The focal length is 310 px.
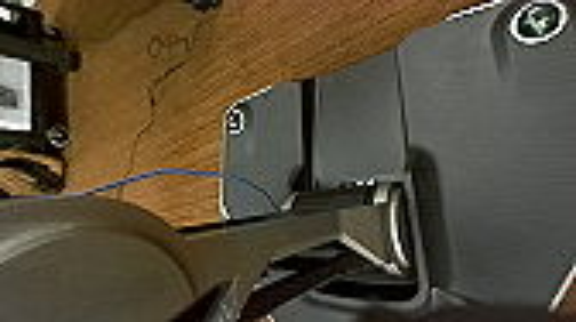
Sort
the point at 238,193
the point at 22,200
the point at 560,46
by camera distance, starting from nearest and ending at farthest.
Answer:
1. the point at 22,200
2. the point at 560,46
3. the point at 238,193

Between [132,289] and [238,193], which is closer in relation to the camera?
[132,289]

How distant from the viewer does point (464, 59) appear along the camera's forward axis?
1.449 ft

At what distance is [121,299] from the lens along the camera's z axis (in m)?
0.108

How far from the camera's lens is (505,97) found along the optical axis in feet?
1.342

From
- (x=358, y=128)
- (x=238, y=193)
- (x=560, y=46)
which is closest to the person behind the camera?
(x=560, y=46)

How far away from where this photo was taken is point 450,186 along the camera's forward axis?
42.3cm

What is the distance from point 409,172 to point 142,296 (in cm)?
38.0

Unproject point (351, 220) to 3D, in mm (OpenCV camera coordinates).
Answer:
(71, 67, 345)

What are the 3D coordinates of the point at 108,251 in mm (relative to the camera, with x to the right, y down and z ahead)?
(-62, 31, 107)

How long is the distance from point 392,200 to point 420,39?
0.266 meters

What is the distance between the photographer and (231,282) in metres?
0.130

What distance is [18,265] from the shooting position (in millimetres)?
112

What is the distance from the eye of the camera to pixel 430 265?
1.375ft

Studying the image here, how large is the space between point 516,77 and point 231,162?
1.772 ft

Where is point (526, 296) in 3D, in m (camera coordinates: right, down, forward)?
(0.288, 0.164, 0.374)

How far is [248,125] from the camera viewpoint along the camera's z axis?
27.27 inches

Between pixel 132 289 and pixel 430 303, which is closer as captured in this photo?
pixel 132 289

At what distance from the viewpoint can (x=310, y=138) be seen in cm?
61.2

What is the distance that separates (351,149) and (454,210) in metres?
0.205

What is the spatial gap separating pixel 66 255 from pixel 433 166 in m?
0.439

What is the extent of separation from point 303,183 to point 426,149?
22.6cm
